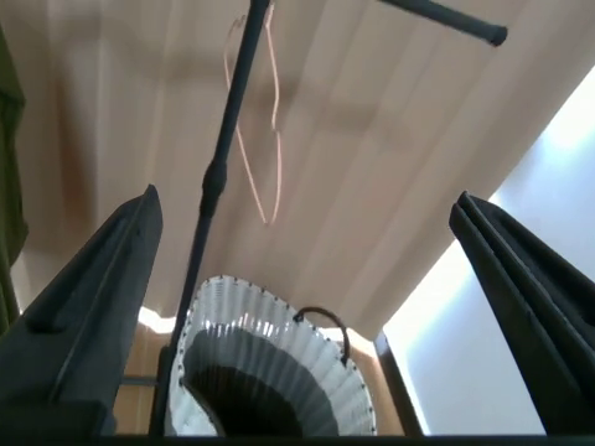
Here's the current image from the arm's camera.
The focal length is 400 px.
<question>What's the range from the camera to pixel <583, 145>, in metres? Leave out the unit.</question>
<answer>0.874</answer>
<question>Of pixel <423, 130> and pixel <65, 107>, which lies nearer to the camera?</question>
<answer>pixel <65, 107></answer>
<question>closer one? pixel <532, 51> / pixel <283, 211></question>
<answer>pixel <532, 51></answer>
<question>How far away from the viewer does pixel <423, 192> sit, in metres? Leave out the unit.</question>
<answer>1.035</answer>
<question>Tell me how far into the scene pixel <361, 177> sits, measured from the camera. [metres] Leave out the unit.</question>
<answer>0.984</answer>
<question>Report the point-to-point distance between pixel <583, 145> and pixel <65, 107>. [metres] Leave out the unit.</question>
<answer>1.064</answer>
